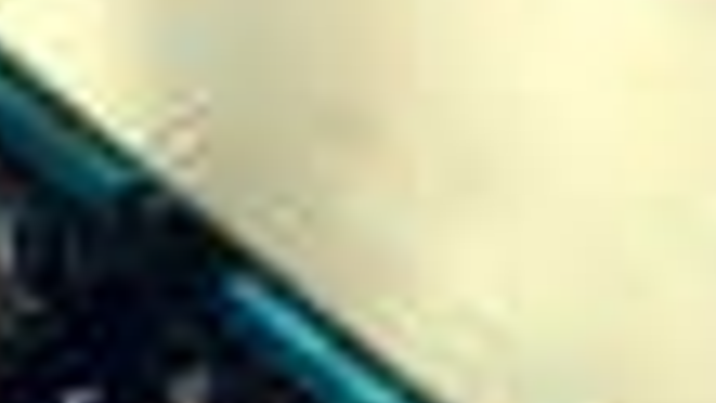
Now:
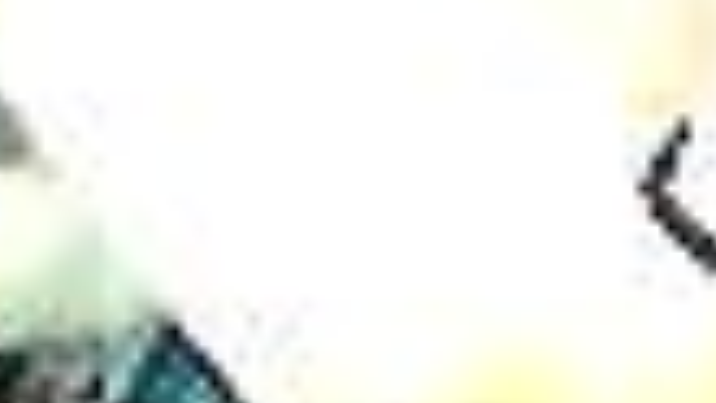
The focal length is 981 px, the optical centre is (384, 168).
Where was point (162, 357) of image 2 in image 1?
out of view
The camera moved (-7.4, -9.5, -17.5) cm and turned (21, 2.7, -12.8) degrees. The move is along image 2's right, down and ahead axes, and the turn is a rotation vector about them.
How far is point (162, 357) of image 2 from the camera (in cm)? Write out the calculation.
In image 1: out of view, so can't triangulate
Estimated depth ≈ 53.5 cm
